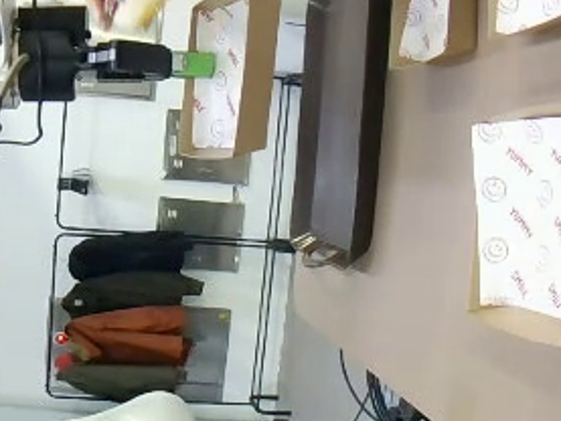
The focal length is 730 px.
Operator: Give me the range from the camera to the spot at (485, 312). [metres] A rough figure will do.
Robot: 0.52 metres
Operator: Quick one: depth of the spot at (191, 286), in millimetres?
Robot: 4223 millimetres
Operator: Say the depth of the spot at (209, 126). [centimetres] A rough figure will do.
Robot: 65 centimetres
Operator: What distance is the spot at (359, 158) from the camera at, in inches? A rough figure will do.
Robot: 32 inches
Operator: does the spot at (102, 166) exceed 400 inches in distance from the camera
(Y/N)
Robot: N
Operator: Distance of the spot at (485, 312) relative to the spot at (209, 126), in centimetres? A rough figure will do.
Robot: 29 centimetres
